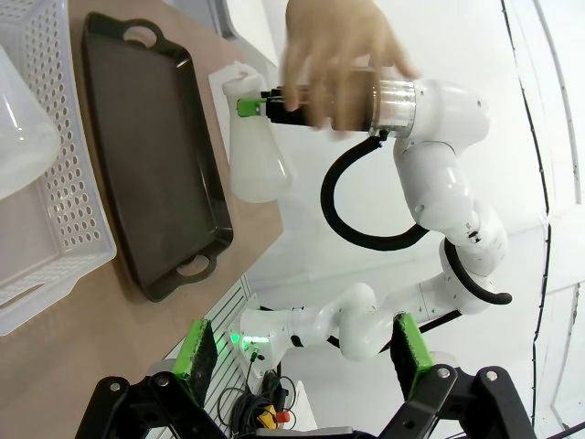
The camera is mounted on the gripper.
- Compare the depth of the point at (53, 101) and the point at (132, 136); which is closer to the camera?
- The point at (53, 101) is closest.
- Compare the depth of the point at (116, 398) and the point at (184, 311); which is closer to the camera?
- The point at (116, 398) is closest.
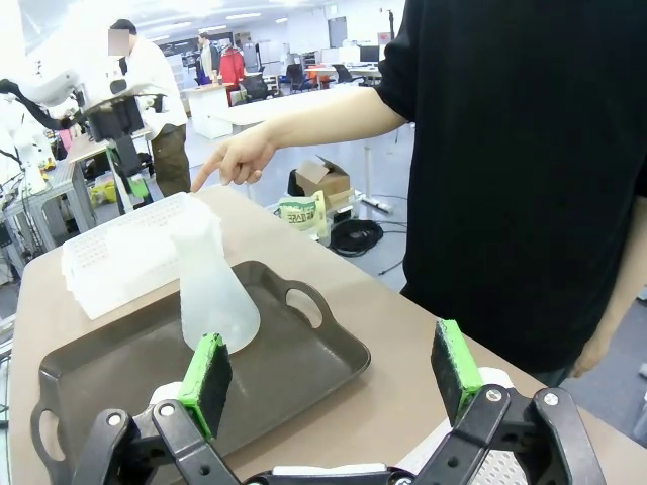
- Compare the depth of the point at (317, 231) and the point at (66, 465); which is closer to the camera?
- The point at (66, 465) is closest.
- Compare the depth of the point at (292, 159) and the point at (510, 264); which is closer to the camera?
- The point at (510, 264) is closest.
